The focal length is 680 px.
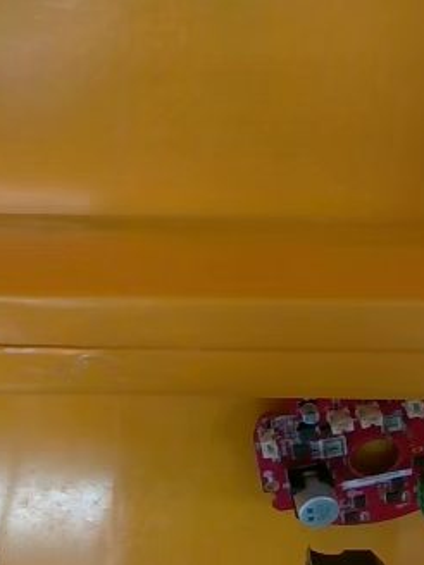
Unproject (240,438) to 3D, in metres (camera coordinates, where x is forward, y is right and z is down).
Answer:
(0.275, 0.011, 0.062)

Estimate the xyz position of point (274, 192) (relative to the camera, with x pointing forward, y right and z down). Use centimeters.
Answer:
(24.1, 2.2, -3.2)

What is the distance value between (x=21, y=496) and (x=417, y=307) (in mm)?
181

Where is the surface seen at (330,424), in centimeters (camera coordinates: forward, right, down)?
(25.9, 4.4, 5.3)

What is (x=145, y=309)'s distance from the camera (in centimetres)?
18.5

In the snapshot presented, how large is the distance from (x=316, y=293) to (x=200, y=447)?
0.360 ft

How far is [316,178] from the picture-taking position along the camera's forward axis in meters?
0.241

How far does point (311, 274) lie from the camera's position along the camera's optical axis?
0.672ft

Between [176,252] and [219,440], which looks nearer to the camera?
[176,252]

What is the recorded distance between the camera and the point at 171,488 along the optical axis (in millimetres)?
282

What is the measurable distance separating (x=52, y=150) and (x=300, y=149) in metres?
0.086

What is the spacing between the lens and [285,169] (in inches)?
9.39

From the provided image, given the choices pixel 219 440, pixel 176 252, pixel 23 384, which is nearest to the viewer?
pixel 23 384

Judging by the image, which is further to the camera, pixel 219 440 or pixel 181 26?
pixel 219 440

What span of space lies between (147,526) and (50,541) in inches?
1.65

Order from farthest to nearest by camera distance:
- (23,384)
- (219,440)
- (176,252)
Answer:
(219,440) → (176,252) → (23,384)

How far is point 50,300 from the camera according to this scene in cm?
18.2

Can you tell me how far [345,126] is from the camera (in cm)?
23.5

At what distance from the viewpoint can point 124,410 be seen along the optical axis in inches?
10.52

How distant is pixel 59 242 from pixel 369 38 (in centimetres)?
12.3

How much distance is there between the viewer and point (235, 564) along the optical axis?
0.980 ft

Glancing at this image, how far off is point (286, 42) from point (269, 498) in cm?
18.0
